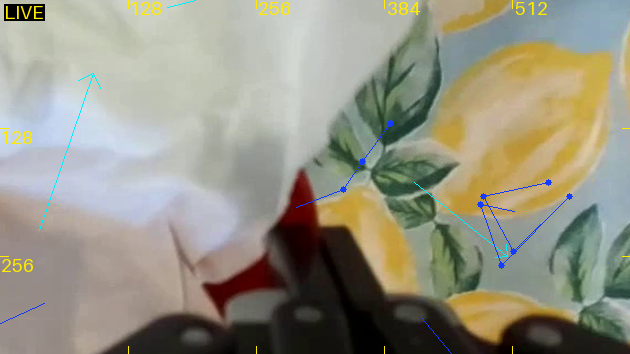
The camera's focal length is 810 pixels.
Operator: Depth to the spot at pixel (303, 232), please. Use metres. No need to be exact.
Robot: 0.16
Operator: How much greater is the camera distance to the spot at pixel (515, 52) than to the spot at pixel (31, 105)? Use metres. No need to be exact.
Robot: 0.21
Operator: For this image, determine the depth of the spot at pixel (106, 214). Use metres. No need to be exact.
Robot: 0.17
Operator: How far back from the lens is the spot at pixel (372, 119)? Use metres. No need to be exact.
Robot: 0.37
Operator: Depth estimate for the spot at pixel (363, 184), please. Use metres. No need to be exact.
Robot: 0.37
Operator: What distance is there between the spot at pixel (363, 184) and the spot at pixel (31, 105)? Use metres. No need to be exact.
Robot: 0.23
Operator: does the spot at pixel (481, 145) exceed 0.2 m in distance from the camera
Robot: yes
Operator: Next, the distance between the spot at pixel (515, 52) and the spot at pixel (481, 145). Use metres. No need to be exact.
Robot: 0.04
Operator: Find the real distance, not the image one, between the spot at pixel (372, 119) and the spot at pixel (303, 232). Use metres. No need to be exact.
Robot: 0.21
